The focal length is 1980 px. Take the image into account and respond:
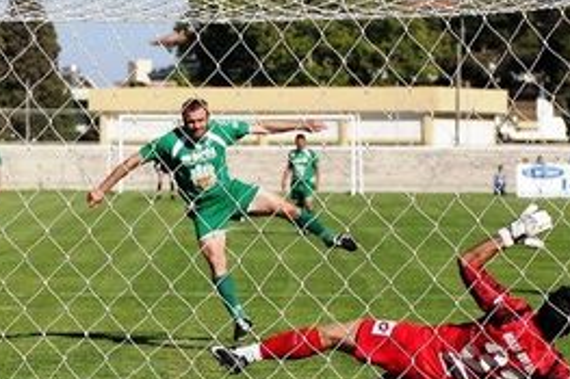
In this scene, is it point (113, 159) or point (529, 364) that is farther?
point (113, 159)

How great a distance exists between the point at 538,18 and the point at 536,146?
1379 cm

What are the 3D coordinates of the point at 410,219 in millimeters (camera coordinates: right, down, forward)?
(2542, 613, 40036)

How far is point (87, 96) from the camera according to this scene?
502 inches

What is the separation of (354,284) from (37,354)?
8586mm

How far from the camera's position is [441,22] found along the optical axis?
14558mm

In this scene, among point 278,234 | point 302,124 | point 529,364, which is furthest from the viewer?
point 278,234

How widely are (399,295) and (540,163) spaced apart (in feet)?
65.7

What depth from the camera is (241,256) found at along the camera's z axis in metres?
27.0

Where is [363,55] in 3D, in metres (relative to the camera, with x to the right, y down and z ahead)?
(0.99, -1.70, 25.14)

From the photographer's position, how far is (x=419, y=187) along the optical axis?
158ft

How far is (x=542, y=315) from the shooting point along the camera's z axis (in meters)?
10.5

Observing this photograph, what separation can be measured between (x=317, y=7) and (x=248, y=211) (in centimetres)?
465

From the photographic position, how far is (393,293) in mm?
22729

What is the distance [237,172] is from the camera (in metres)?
50.0

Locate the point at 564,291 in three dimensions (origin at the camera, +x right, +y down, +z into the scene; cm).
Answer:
(147, 54, 1040)

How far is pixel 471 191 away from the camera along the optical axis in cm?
4369

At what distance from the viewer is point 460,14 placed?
39.2 ft

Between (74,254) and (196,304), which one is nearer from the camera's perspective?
(196,304)

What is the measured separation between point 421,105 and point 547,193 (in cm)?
1944

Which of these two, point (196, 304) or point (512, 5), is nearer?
point (512, 5)

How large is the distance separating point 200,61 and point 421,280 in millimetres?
12036

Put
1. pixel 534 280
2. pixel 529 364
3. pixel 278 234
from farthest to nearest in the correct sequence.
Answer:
pixel 278 234
pixel 534 280
pixel 529 364
